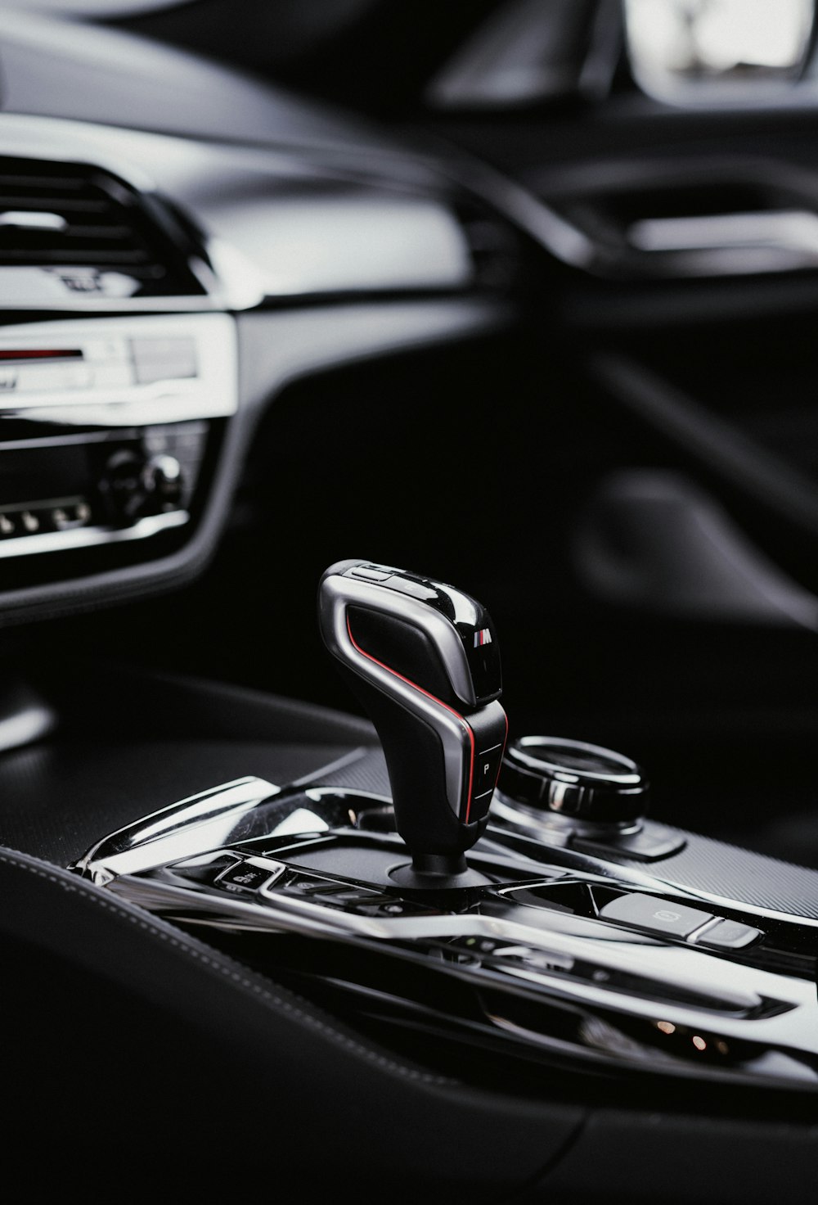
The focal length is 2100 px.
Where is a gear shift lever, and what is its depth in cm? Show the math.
Pixel: (422, 705)
Opposite edges: (386, 566), (468, 883)
Apparent size = √((468 − 386)² + (883 − 566)²) = 327 px
Physical size ≈ 12.1 cm
Distance from the camera = focal length × physical size / apparent size = 2100 × 12.1 / 327 = 77.7 cm
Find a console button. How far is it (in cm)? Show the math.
Pixel: (654, 914)
Opposite edges: (601, 908), (711, 919)
Apparent size = √((711 − 601)² + (919 − 908)²) = 111 px
Physical size ≈ 4.1 cm
Distance from the camera = focal length × physical size / apparent size = 2100 × 4.1 / 111 = 77.6 cm
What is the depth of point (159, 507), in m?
1.012
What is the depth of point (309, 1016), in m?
0.742
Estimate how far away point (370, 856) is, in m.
0.834
